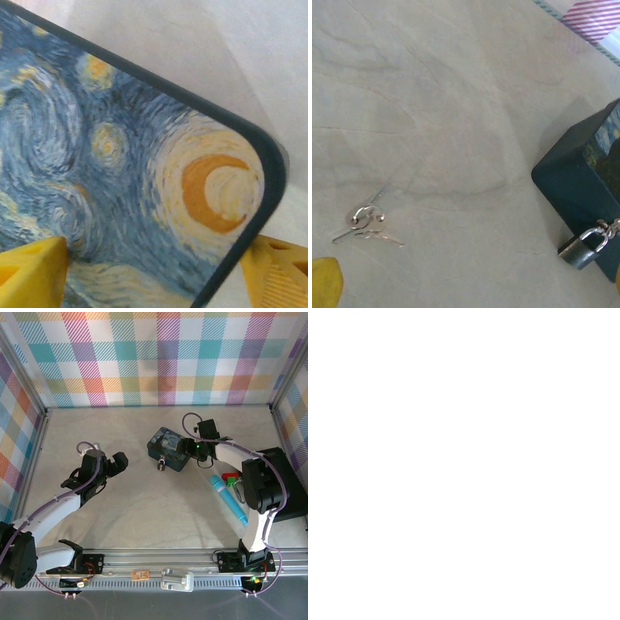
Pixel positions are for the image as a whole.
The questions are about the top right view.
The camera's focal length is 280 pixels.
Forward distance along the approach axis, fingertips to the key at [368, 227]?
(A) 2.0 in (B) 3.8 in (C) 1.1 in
(B) 3.8 in
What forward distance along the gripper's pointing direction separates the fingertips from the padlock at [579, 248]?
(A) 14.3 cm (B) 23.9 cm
(A) 14.3 cm
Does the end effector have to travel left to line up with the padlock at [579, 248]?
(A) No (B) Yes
(A) No
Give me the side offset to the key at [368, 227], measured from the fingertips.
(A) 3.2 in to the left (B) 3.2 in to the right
(A) 3.2 in to the left
